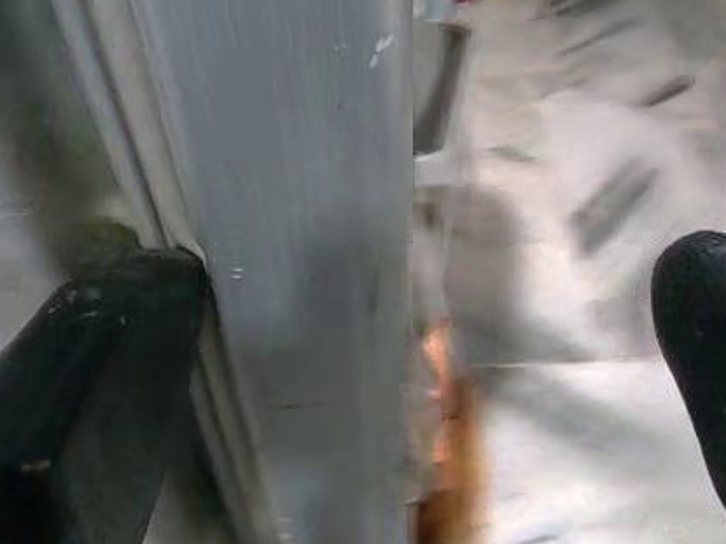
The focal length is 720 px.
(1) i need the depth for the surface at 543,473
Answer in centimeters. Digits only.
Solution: 93.9
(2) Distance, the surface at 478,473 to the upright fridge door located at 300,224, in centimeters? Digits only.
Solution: 89.6
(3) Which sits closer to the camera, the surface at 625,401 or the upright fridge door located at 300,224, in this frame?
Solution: upright fridge door located at 300,224
